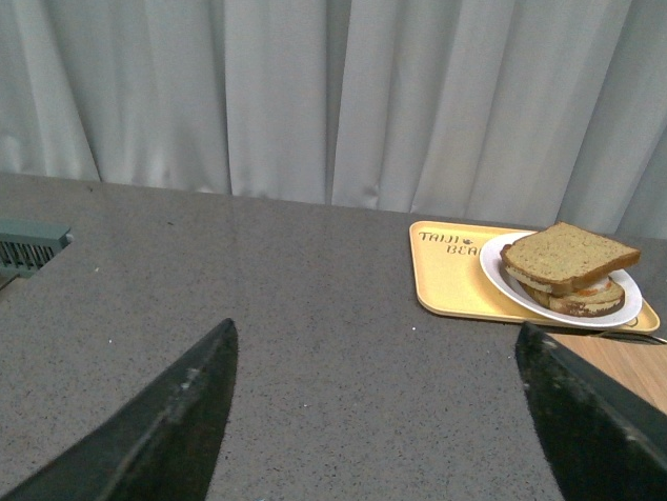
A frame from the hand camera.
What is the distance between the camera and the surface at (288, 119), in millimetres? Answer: 693 mm
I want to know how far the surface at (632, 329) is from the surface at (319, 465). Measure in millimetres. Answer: 431 mm
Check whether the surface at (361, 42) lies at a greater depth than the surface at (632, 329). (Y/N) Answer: Y
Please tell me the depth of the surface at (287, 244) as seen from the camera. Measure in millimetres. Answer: 652 mm
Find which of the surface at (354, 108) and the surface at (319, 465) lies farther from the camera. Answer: the surface at (354, 108)
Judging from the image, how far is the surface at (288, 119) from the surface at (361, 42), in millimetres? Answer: 166 mm
